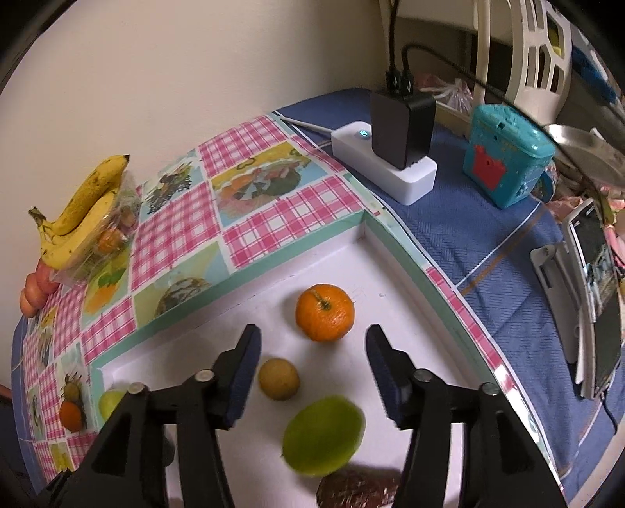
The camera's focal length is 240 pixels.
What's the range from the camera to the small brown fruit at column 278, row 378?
12.8 cm
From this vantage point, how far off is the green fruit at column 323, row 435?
9.6 cm
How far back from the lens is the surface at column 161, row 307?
19.0 cm
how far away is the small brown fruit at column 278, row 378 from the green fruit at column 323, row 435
4.4 cm
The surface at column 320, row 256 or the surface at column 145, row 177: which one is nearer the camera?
the surface at column 320, row 256
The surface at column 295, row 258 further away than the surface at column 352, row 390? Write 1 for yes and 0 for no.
1
